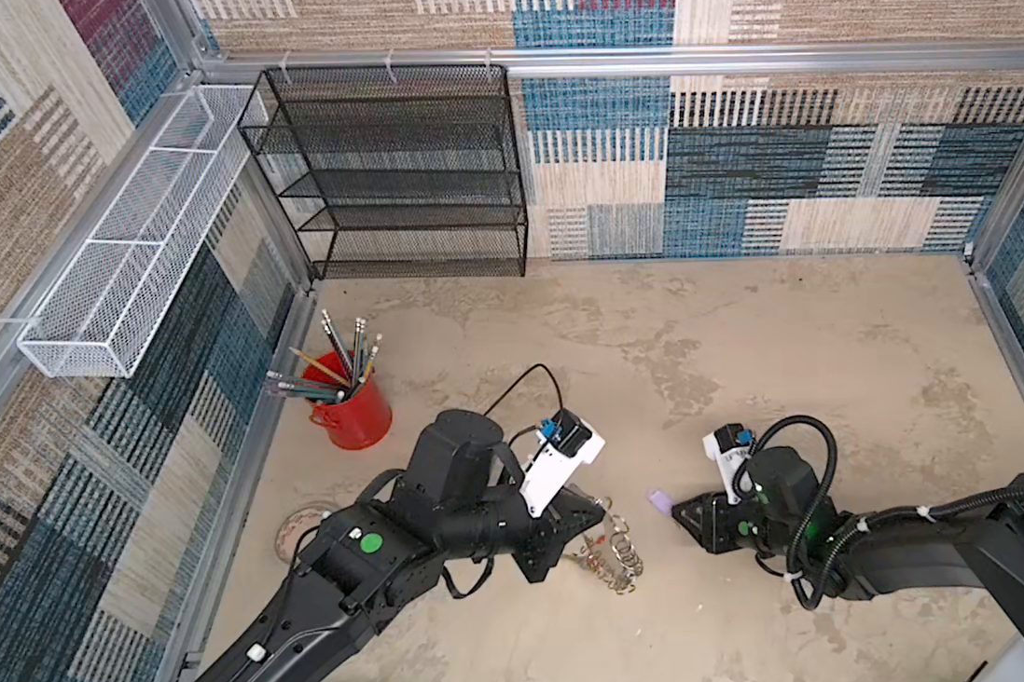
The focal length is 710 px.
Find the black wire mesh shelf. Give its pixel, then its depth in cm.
(416, 170), 111.5 cm
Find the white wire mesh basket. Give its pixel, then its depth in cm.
(92, 318), 71.3 cm
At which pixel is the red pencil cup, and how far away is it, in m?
(352, 404), 0.924 m
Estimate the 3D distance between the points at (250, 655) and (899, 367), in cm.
94.6
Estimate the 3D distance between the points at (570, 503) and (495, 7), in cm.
64.4
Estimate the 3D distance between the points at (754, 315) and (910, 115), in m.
0.38
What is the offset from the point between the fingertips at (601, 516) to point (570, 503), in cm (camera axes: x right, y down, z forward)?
-2.8, -2.8, -6.1
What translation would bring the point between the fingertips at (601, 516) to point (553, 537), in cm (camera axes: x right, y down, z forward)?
-4.0, -0.9, -10.3
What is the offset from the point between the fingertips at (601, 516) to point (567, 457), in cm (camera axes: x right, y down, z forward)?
-2.9, -7.5, -9.0
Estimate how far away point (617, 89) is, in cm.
102.1
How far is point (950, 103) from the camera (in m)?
1.04
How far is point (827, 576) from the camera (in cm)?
67.9
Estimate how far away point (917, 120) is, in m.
1.07
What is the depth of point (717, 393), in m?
1.06
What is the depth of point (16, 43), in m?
0.67
